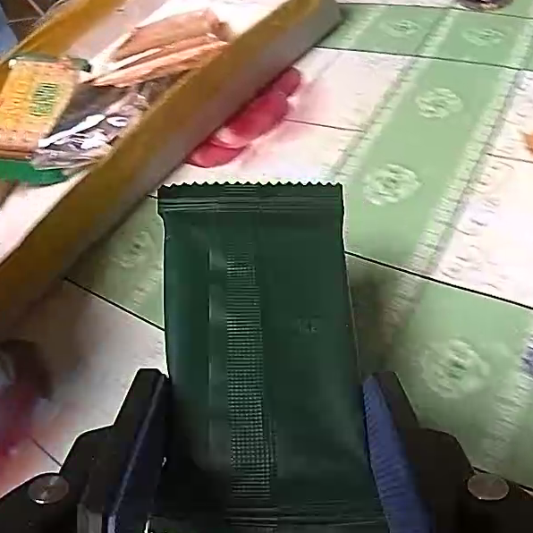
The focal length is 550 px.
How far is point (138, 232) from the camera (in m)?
0.257
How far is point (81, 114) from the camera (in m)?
0.295
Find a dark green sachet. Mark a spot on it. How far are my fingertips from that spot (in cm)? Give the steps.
Where the fingertips would meet: pixel (268, 393), depth ≈ 12.9 cm
Dark green sachet: pixel (266, 460), depth ≈ 11.1 cm
Forward = object depth − fingertip depth = 11.1 − 12.9 = -1.8 cm
Right of the fingertips ≈ -0.1 cm
Down from the fingertips ≈ 1.0 cm
Distance = √(forward² + right² + down²) = √((-1.8)² + (-0.1)² + 1.0²) = 2.1 cm
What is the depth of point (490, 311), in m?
0.174
